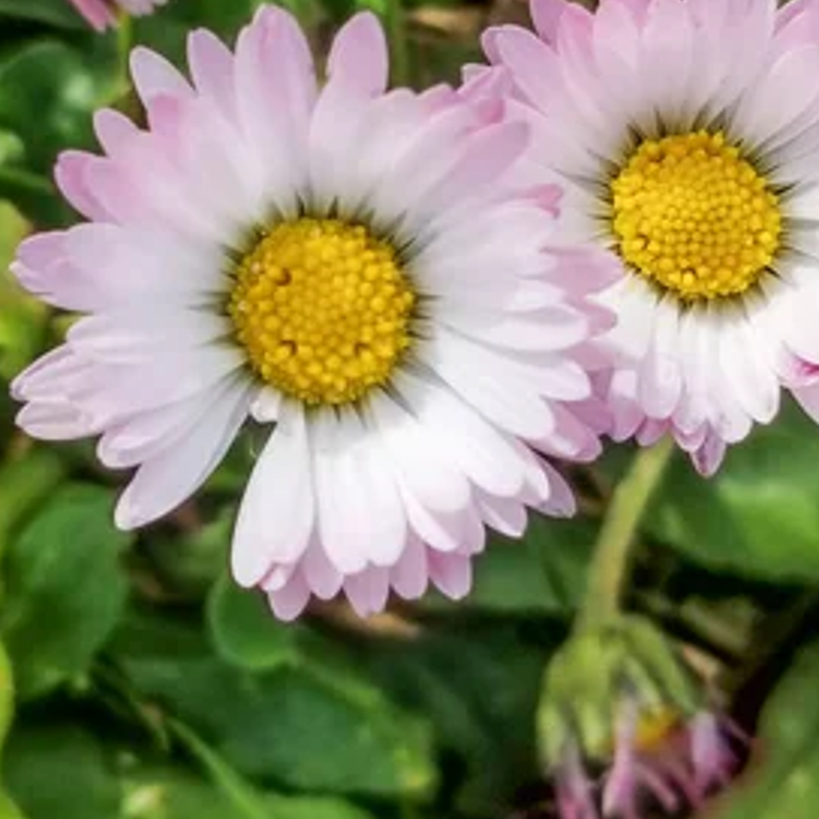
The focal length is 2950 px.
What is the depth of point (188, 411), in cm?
11.5
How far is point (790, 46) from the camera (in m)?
0.113
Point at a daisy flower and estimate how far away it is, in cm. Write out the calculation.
Position in the image: (320, 311)
Edge pixels: (103, 112), (525, 516)
Apparent size = sqrt((525 - 103)^2 + (516 - 112)^2) = 584 px
Physical size: about 2.2 cm
Depth = focal length * physical size / apparent size = 2950 * 2.2 / 584 = 11.1 cm
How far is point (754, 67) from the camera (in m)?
0.115
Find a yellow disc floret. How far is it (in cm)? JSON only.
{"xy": [320, 308], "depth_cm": 11.7}
